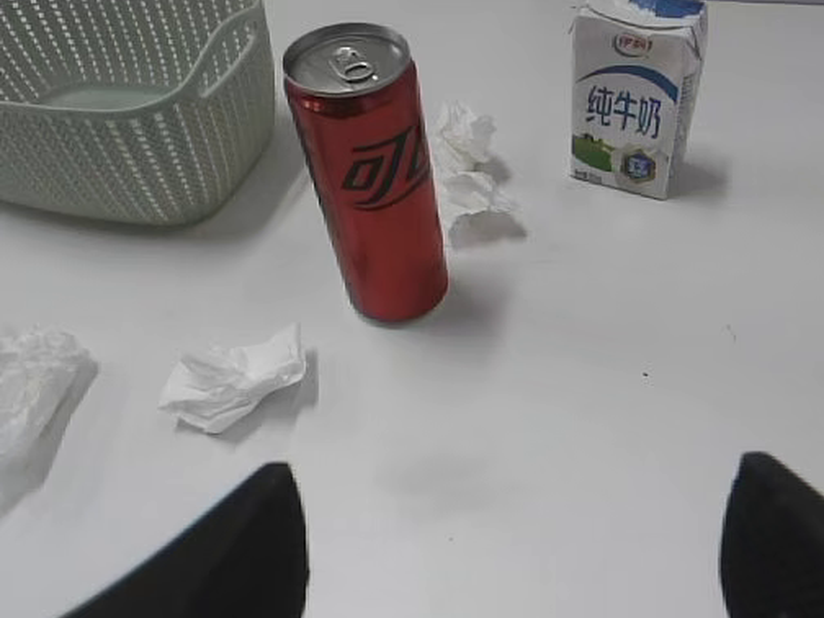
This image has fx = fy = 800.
How far must the end effector move forward until its tips are level with the can at 350,76 in inches? -> 9.9 inches
displacement to the basket at 89,143, fingertip origin, gripper axes
(in inches) -> Left 8.6 inches, then up 0.0 inches, then forward 13.2 inches
Should the end effector go left or right so it's aligned with the can at 350,76? -> Left
In the wrist cam view, is the can at 350,76 up or down from where the gripper points, and by how much in inches? -> Up 1.6 inches
